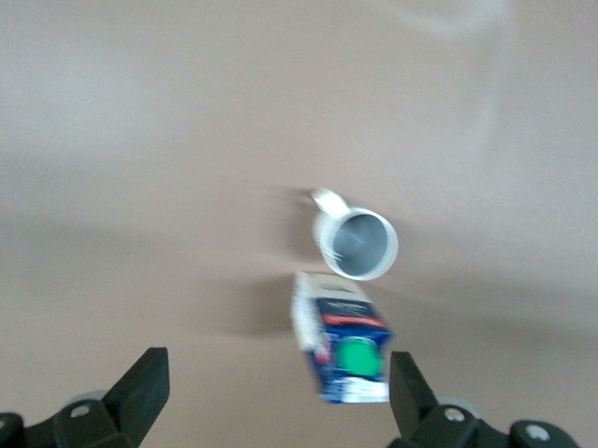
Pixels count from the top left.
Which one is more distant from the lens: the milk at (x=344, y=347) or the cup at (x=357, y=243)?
the cup
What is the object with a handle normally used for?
It is normally used for drinking beverages such as coffee or tea.
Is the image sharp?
No, it's blurry.
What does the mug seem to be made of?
It looks like glazed ceramic, though it could be another smooth, hard material.
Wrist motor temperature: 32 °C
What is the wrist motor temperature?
32 °C
